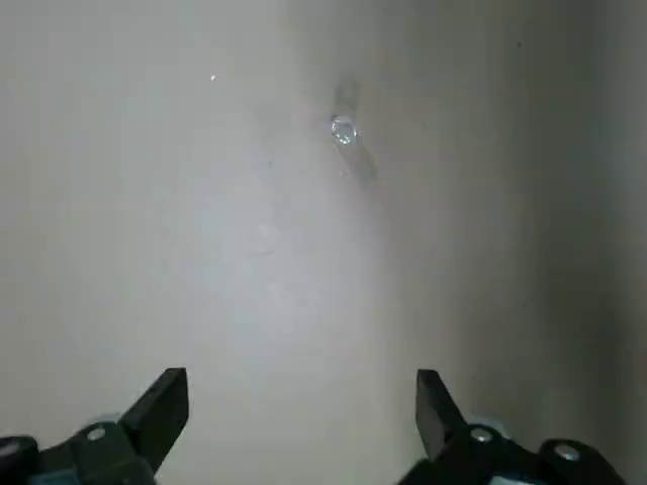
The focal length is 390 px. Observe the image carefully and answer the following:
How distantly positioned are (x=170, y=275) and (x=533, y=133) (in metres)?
0.471

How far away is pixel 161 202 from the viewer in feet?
1.537

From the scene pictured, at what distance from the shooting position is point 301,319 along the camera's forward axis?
1.697 ft

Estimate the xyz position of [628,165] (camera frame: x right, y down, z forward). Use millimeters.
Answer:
(362, -99, 465)

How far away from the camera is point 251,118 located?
44.3 centimetres

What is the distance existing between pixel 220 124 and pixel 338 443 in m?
0.470

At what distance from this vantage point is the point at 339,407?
0.559 meters

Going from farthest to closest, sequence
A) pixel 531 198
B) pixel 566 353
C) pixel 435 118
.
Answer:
pixel 566 353 > pixel 531 198 > pixel 435 118

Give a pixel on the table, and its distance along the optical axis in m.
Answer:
(253,293), 0.505 m

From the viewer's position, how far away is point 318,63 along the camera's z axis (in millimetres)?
427

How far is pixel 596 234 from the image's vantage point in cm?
49.0

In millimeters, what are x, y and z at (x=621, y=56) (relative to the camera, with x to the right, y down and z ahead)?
(326, -212, 430)

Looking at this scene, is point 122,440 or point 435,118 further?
point 435,118

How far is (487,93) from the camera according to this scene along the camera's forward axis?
43.9cm

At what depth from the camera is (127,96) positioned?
0.434 meters

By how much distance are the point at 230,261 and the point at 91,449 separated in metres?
0.407

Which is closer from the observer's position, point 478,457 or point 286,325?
point 478,457

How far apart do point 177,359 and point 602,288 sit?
0.574m
